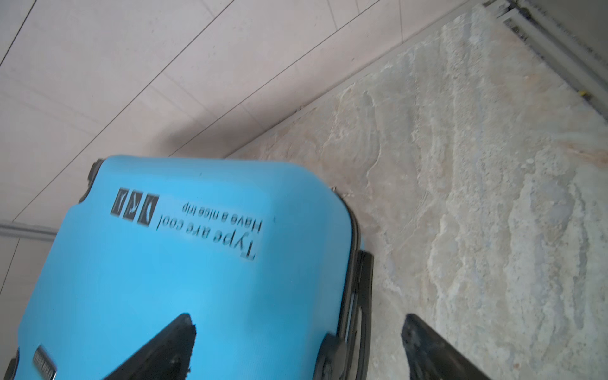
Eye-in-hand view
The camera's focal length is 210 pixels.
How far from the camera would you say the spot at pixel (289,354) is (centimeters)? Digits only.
13
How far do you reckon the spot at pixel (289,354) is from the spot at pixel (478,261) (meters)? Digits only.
0.25
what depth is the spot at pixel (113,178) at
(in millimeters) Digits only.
248
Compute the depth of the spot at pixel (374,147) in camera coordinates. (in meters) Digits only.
0.34
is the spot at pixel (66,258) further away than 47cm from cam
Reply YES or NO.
NO
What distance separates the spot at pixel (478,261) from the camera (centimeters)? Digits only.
24
